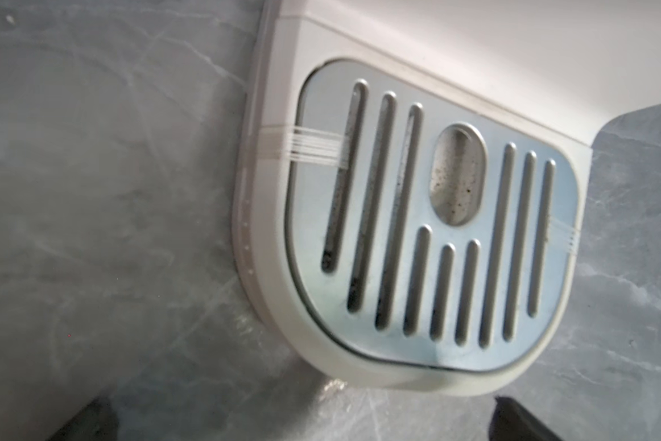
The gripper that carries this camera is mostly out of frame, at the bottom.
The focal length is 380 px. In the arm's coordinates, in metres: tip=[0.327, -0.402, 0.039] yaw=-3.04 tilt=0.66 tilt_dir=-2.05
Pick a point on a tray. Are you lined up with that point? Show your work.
Tray: pixel (427, 233)
Spot straight below the gripper: (278, 385)
Gap right in the picture ≈ 0.037 m
Gap up in the picture ≈ 0.042 m
Picture right, in the arm's axes = (cos(yaw), sin(yaw)) = (cos(-3.04), sin(-3.04)) = (-0.995, -0.101)
Picture up, in the arm's axes = (-sin(yaw), cos(yaw)) = (0.101, -0.995)
Move = gap right × picture right + gap up × picture up = 0.037 × (-0.995, -0.101) + 0.042 × (0.101, -0.995) = (-0.033, -0.046) m
New position = tip + move = (0.327, -0.402) + (-0.033, -0.046) = (0.294, -0.448) m
Length of the move = √((-0.033)² + (-0.046)²) = 0.057 m
Lined up (within 0.02 m)? 0.057 ≥ 0.02, so no
